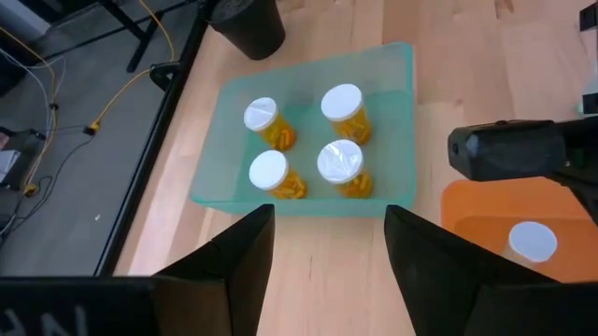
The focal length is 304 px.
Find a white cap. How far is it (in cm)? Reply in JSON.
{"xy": [532, 240], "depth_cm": 20.2}
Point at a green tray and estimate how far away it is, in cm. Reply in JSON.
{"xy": [308, 140], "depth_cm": 40.2}
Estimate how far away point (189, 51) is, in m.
0.61
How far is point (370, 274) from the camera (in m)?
0.30
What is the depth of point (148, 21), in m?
3.03
